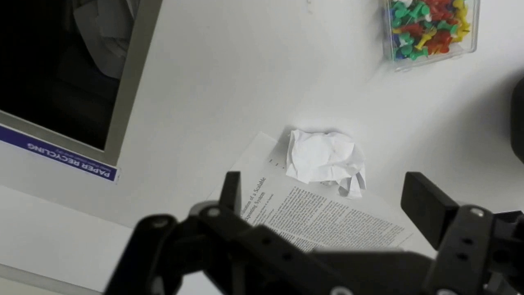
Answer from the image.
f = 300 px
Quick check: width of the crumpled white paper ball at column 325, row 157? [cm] 9.9 centimetres
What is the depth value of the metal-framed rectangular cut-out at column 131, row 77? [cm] 31.1 centimetres
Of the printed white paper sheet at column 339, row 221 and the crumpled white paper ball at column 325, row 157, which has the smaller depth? the crumpled white paper ball
